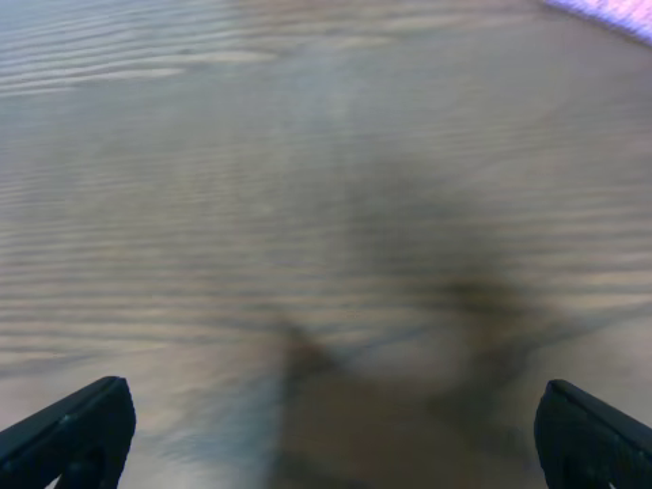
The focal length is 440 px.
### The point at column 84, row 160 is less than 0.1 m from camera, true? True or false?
false

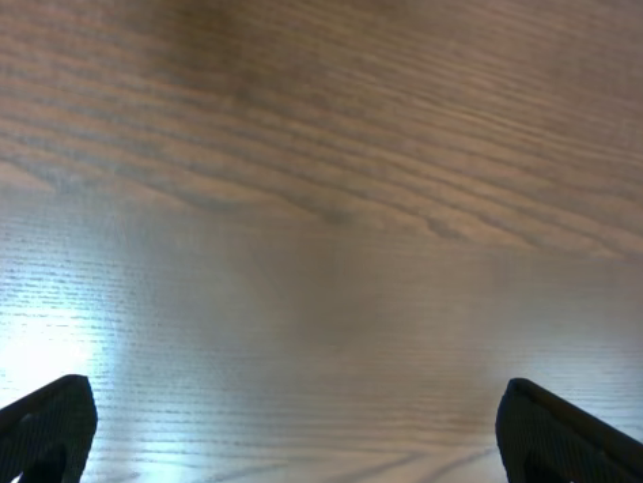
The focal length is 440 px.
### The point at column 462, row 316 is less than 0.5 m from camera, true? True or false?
true

